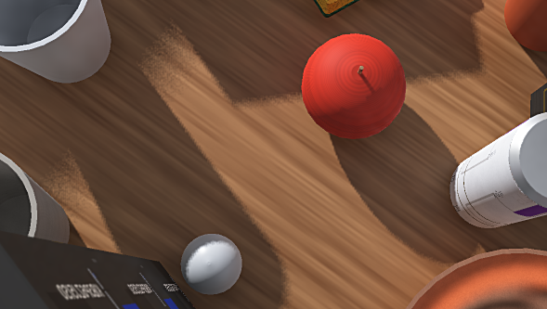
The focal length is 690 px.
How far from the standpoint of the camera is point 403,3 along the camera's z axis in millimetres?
514

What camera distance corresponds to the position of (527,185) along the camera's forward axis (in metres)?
0.354

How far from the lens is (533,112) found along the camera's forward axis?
0.491 metres

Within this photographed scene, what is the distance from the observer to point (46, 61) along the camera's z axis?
43.0cm

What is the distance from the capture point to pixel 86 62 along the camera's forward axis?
18.54 inches

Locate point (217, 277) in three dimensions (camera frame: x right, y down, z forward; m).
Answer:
(-0.035, 0.078, 0.440)

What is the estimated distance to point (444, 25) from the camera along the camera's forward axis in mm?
510

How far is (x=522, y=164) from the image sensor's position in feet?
1.165

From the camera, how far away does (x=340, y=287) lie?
0.475 meters

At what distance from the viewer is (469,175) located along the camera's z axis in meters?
0.434
